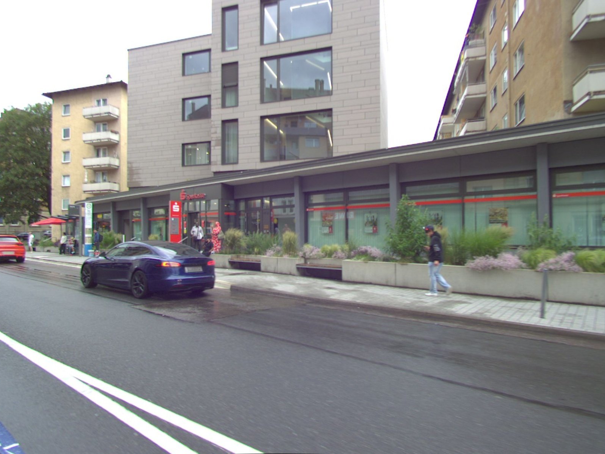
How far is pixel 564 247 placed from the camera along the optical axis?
10.0m

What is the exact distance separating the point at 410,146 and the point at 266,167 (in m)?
9.58

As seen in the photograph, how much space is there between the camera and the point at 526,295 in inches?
375

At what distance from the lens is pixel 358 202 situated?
683 inches

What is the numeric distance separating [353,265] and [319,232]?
6.79 meters

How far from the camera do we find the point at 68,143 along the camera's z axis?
42696 millimetres

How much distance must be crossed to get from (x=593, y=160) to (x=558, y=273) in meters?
5.25

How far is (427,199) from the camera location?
15.7 metres

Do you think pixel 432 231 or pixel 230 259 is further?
pixel 230 259

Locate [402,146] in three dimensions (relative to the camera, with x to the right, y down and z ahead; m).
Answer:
(4.12, -3.24, 15.83)

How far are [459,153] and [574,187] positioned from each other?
143 inches

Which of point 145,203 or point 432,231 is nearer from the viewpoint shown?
point 432,231

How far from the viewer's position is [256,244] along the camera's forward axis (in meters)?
16.5

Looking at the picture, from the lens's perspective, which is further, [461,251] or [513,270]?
[461,251]

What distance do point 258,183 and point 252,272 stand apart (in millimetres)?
7071

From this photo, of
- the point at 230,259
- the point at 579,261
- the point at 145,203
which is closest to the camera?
the point at 579,261

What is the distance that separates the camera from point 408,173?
15.7 metres

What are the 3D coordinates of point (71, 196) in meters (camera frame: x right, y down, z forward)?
(-26.95, -3.43, 42.42)

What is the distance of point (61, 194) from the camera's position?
4273 centimetres

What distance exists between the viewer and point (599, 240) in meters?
12.5

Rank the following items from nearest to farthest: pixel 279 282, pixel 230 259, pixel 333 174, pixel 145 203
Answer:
pixel 279 282
pixel 230 259
pixel 333 174
pixel 145 203

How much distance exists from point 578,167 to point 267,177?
12622 millimetres

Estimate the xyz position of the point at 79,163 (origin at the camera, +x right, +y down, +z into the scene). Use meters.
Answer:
(-25.85, -7.19, 42.19)
